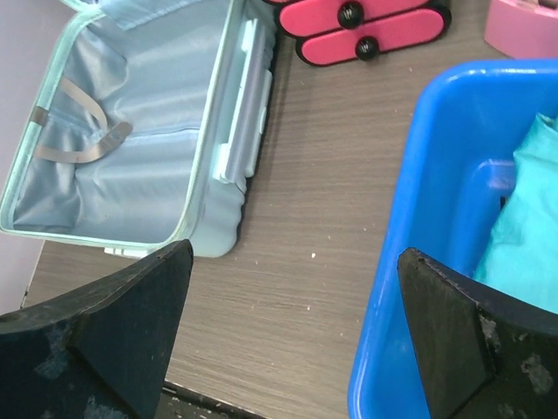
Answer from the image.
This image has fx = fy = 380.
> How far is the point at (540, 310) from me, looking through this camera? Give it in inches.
3.2in.
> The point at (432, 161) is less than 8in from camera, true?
No.
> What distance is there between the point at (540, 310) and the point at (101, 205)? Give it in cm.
70.2cm.
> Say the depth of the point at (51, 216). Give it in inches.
26.6in.
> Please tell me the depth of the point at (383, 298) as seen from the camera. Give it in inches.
10.8in.
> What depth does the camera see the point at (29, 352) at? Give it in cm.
6.4cm.
